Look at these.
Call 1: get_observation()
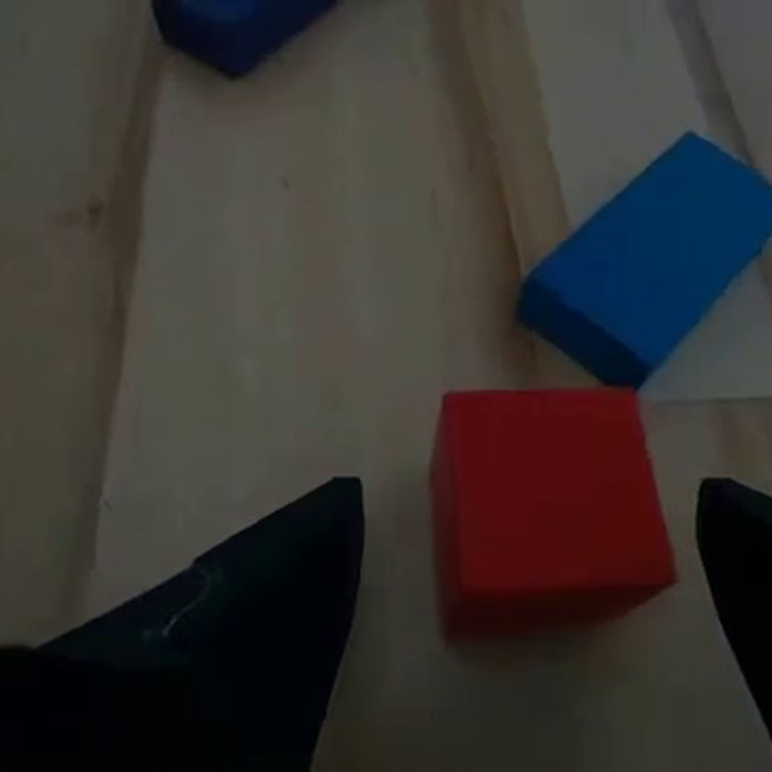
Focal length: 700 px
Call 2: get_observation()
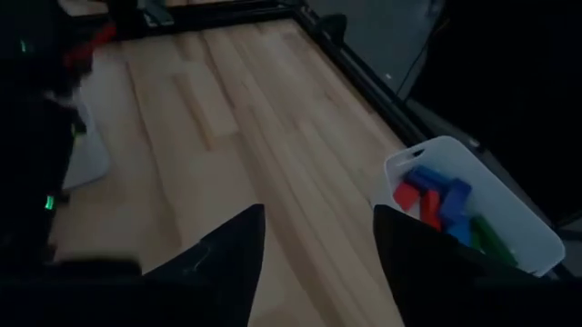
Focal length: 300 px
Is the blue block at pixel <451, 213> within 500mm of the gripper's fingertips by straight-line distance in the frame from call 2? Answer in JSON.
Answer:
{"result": true}
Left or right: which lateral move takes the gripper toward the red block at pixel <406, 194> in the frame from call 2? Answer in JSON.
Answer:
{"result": "right"}
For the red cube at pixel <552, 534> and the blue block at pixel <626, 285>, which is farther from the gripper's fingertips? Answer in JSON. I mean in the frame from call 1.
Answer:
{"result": "blue block"}
